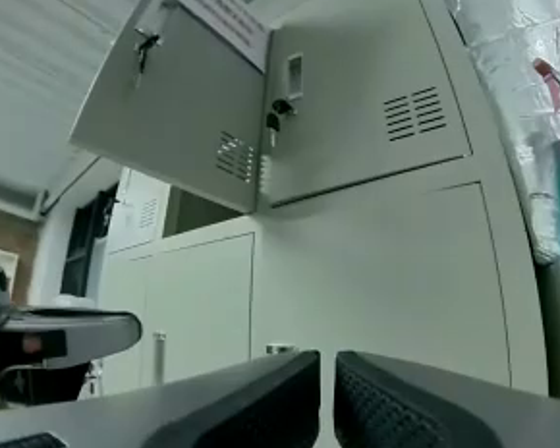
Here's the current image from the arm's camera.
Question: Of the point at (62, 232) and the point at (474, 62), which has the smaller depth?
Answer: The point at (474, 62)

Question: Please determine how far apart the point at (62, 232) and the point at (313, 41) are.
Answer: 455.9 centimeters

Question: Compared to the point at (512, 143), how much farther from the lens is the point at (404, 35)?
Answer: 4.9 centimeters

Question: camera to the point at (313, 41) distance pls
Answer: 45.2 centimeters

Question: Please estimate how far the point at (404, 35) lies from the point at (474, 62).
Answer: 11.9 centimeters

